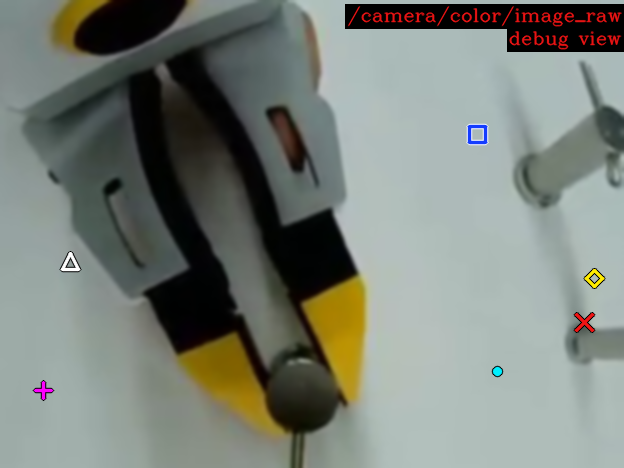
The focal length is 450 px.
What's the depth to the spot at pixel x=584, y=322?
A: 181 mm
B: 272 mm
A
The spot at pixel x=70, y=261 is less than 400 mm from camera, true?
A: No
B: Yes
B
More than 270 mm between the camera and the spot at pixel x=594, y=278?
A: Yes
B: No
B
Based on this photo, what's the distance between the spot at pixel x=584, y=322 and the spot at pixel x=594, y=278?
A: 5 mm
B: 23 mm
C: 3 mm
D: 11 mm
B
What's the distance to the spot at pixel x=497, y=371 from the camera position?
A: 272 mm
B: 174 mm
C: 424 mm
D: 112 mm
B
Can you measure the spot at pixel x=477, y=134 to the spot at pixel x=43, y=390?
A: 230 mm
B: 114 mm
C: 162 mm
A
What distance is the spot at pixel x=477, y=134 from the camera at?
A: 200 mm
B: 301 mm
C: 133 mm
A
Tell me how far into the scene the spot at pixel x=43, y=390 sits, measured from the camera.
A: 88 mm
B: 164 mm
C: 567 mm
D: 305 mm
B
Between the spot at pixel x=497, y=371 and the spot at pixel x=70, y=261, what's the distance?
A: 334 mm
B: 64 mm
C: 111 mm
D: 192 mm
D
